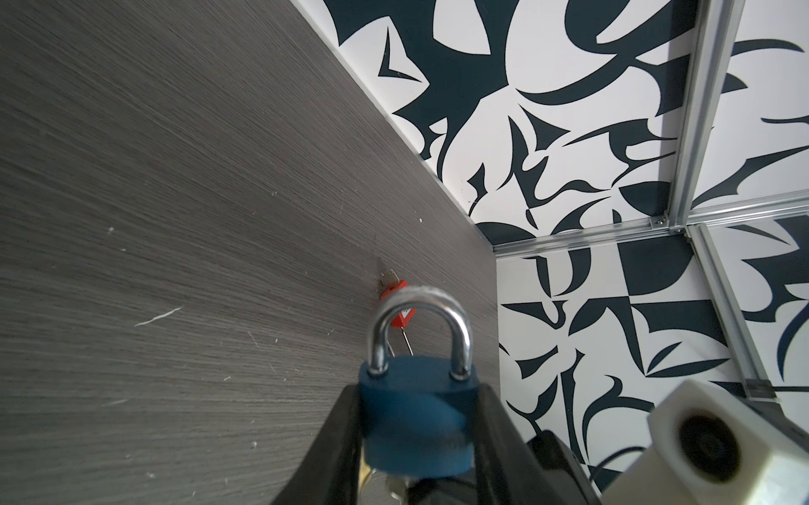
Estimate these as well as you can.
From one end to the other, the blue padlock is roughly 5.5 cm.
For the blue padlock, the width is 3.6 cm.
